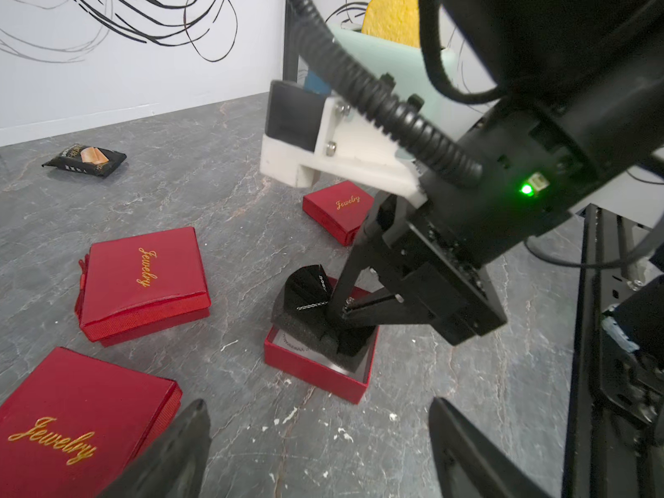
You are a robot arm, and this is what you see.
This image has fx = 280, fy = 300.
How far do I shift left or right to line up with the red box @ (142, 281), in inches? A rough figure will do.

That's 6in to the left.

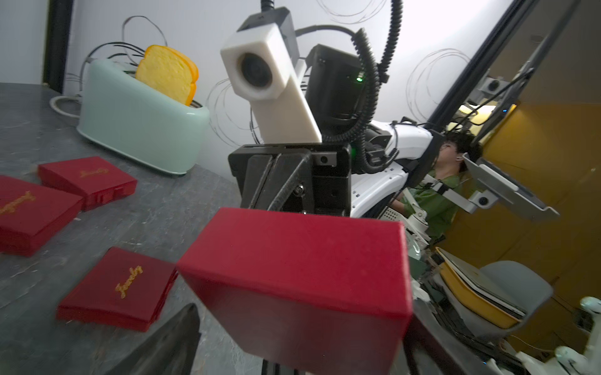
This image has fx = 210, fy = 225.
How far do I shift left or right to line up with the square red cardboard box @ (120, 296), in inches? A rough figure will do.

That's 8in to the left.

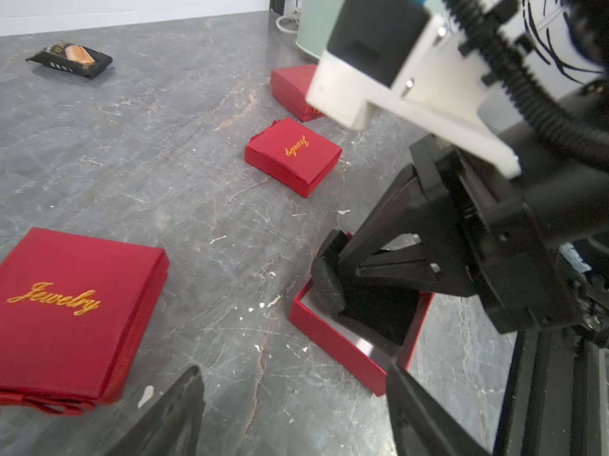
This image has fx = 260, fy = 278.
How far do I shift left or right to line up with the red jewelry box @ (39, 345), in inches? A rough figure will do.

That's 5in to the left.

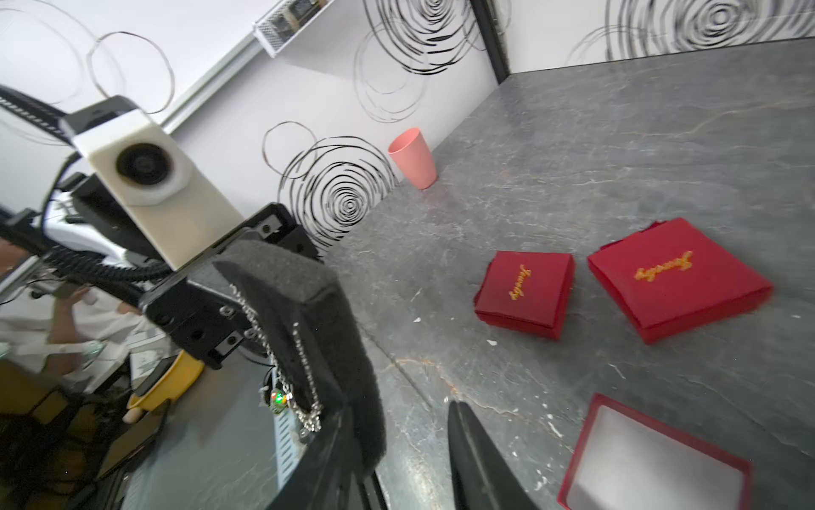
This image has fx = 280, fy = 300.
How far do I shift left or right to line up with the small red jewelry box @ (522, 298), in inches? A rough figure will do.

That's 5in to the right.

